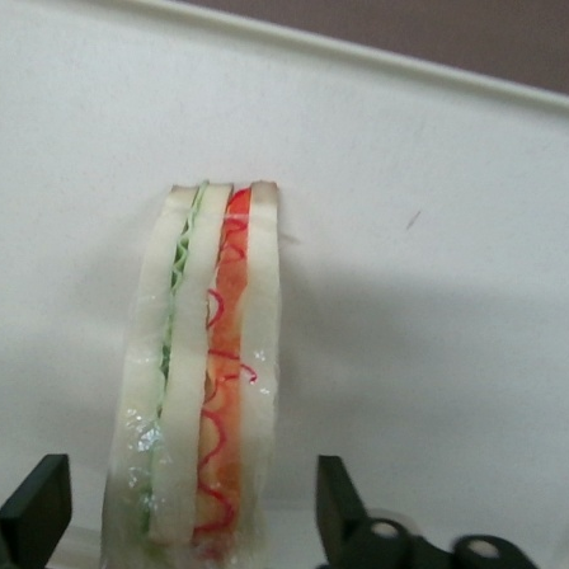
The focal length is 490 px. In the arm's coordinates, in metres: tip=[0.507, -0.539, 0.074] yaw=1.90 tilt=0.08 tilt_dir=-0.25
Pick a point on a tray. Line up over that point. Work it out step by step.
Tray: at (17, 136)
Spot straight below the gripper: (196, 469)
Gap right in the picture ≈ -0.081 m
Gap up in the picture ≈ 0.114 m
Picture right, in the arm's axes = (cos(yaw), sin(yaw)) = (cos(1.90), sin(1.90)) = (-0.323, 0.946)
Picture up, in the arm's axes = (-sin(yaw), cos(yaw)) = (-0.946, -0.323)
Move = gap right × picture right + gap up × picture up = -0.081 × (-0.323, 0.946) + 0.114 × (-0.946, -0.323) = (-0.082, -0.113) m
New position = tip + move = (0.507, -0.539) + (-0.082, -0.113) = (0.425, -0.652) m
Distance to move = √((-0.082)² + (-0.113)²) = 0.140 m
Already lined up (within 0.02 m)? 0.140 ≥ 0.02, so no
